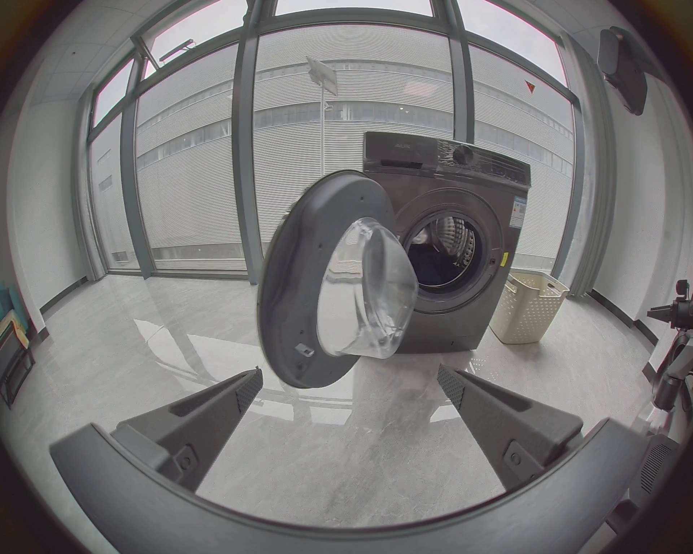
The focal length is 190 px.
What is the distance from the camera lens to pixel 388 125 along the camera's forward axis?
100.1 cm

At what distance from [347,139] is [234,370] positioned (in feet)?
4.731

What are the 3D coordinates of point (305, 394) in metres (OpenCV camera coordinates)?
(-0.150, 0.437, 0.615)

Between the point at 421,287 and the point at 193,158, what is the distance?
185.4 cm

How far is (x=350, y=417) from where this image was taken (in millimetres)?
539

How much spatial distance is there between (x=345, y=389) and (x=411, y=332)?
0.346 metres

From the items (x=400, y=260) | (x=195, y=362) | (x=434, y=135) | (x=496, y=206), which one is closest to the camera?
(x=400, y=260)

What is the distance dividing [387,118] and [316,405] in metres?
1.581

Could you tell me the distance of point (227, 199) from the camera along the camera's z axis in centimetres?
123.9

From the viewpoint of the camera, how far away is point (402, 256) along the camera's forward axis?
1.327ft

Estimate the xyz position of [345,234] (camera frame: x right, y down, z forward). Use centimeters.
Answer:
(0.0, -6.5, 28.5)

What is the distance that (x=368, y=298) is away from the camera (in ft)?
0.908

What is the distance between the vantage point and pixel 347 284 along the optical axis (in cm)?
27.5

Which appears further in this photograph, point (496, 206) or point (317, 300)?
point (496, 206)

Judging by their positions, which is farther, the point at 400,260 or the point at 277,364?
the point at 400,260

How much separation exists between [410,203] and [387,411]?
0.687 metres

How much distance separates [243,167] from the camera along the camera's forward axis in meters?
1.043

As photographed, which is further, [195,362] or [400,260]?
[195,362]

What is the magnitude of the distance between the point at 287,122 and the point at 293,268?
1.334 metres

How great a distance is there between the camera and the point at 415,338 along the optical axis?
0.744m

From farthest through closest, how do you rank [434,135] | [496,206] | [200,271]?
[200,271], [434,135], [496,206]

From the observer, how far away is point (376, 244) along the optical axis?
321 mm

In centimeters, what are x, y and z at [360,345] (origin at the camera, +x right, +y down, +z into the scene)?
(2.4, 11.0, 28.9)
